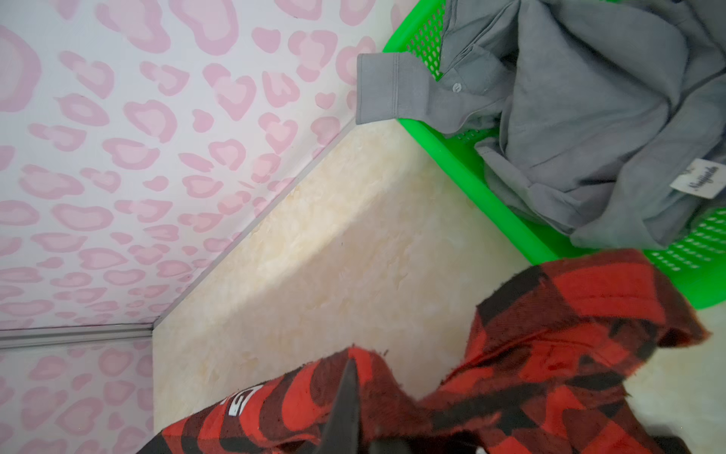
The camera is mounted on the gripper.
Which one is deeper in the image, the plain grey collared shirt located at (589, 117) or the beige marbled tabletop located at (334, 255)?
beige marbled tabletop
Tell me the distance between the camera and the spot at (189, 144). (in mm) Digits only.
417
Given the spot at (459, 184) and the spot at (302, 248), return the one closer to the camera.
spot at (459, 184)
